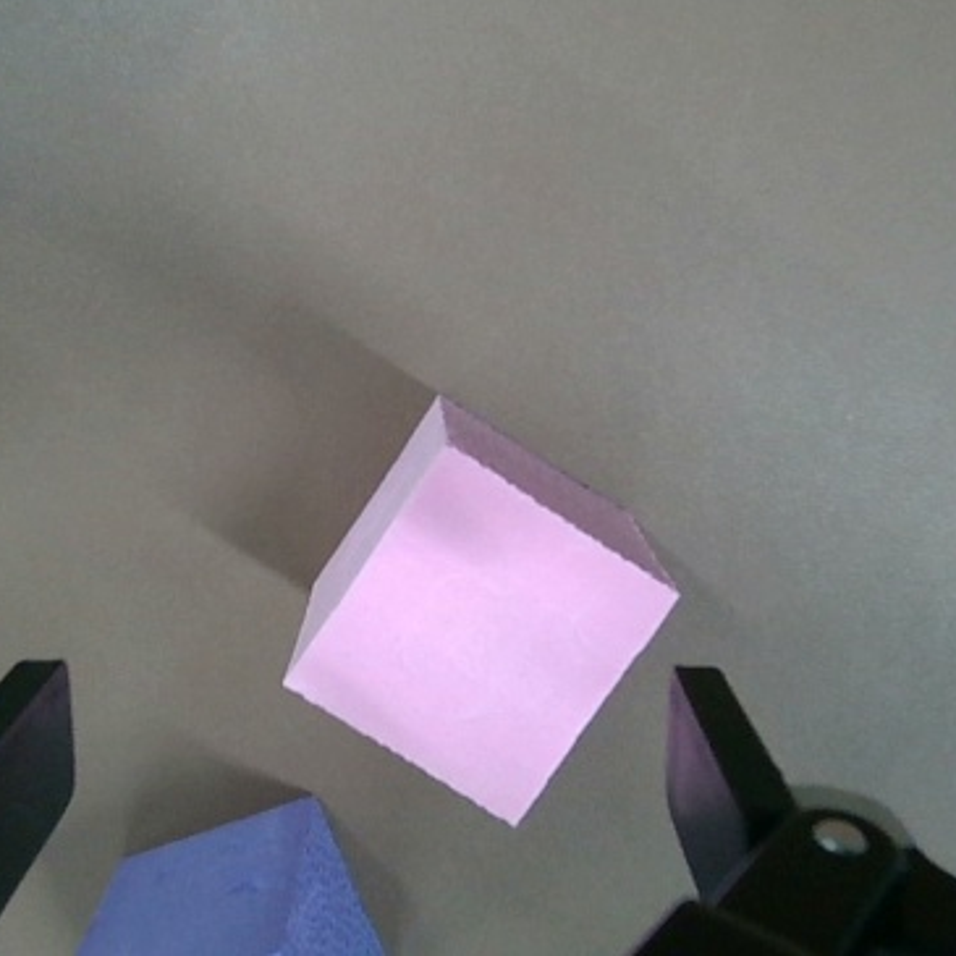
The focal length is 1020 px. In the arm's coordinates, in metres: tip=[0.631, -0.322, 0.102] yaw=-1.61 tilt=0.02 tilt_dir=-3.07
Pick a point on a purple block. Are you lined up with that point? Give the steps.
Purple block: at (247, 889)
Going straight down, the gripper lands at: (383, 612)
Offset right in the image ~ -0.038 m
Offset up in the image ~ -0.082 m
Image right, in the arm's axes = (cos(yaw), sin(yaw)) = (cos(-1.61), sin(-1.61)) = (-0.039, -0.999)
Image up, in the arm's axes = (-sin(yaw), cos(yaw)) = (0.999, -0.039)
Move = offset right * image right + offset up * image up = -0.038 * (-0.039, -0.999) + (-0.082) * (0.999, -0.039) = (-0.080, 0.041) m
New position = tip + move = (0.631, -0.322) + (-0.080, 0.041) = (0.551, -0.281) m
Length of the move = sqrt((-0.080)**2 + 0.041**2) = 0.090 m
Lined up (within 0.02 m)? 0.090 >= 0.02, so no
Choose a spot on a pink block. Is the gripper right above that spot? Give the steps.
Pink block: at (491, 595)
Going straight down, the gripper lands at: (383, 612)
Offset right in the image ~ 0.023 m
Offset up in the image ~ 0.003 m
Image right, in the arm's axes = (cos(yaw), sin(yaw)) = (cos(-1.61), sin(-1.61)) = (-0.039, -0.999)
Image up, in the arm's axes = (-sin(yaw), cos(yaw)) = (0.999, -0.039)
Move = offset right * image right + offset up * image up = 0.023 * (-0.039, -0.999) + 0.003 * (0.999, -0.039) = (0.002, -0.023) m
New position = tip + move = (0.631, -0.322) + (0.002, -0.023) = (0.633, -0.345) m
Length of the move = sqrt(0.002**2 + (-0.023)**2) = 0.023 m
Lined up (within 0.02 m)? 0.023 >= 0.02, so no
